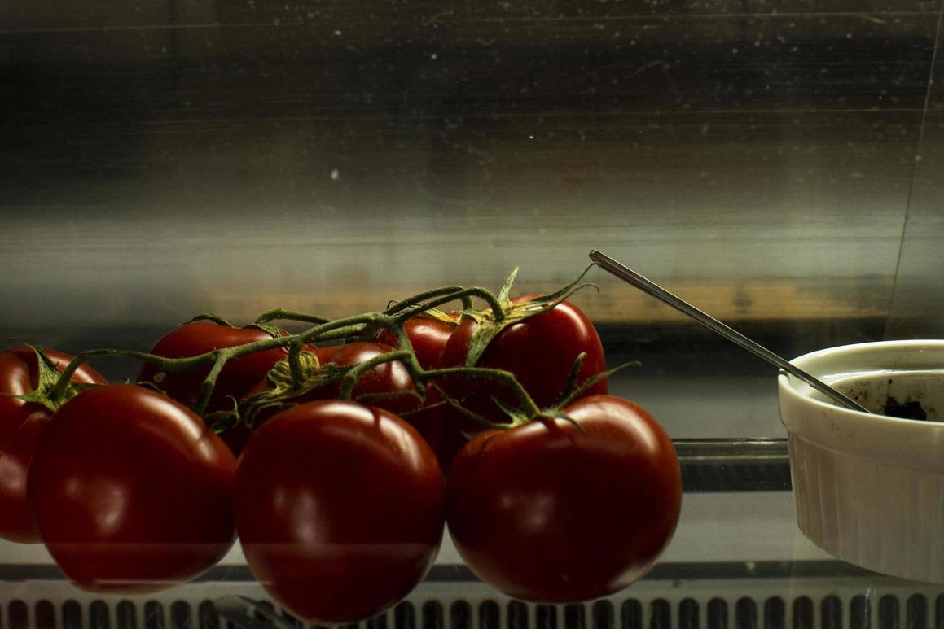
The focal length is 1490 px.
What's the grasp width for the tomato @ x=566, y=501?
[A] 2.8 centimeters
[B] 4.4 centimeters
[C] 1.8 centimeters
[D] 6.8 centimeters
D
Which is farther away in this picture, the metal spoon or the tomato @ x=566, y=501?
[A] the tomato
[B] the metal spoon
B
